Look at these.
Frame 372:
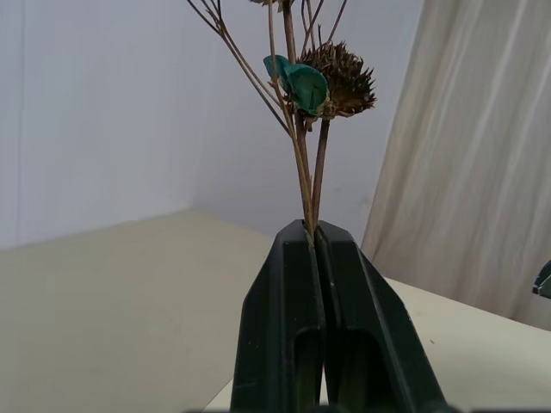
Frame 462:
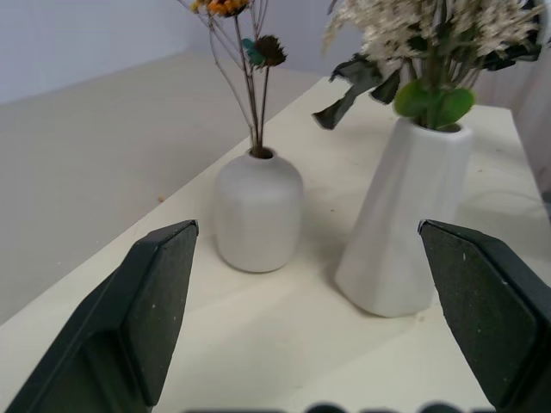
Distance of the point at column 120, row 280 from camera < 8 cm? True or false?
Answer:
True.
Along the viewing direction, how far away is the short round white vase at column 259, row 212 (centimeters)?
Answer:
25.3 cm.
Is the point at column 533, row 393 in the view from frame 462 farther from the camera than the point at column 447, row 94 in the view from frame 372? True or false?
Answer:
False.
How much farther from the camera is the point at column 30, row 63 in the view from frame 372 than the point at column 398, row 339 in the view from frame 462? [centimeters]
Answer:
22.8 cm.
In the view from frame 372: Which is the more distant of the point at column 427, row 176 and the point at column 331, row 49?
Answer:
The point at column 427, row 176.
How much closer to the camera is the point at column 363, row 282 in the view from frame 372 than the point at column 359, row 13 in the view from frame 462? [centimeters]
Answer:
10.1 cm.
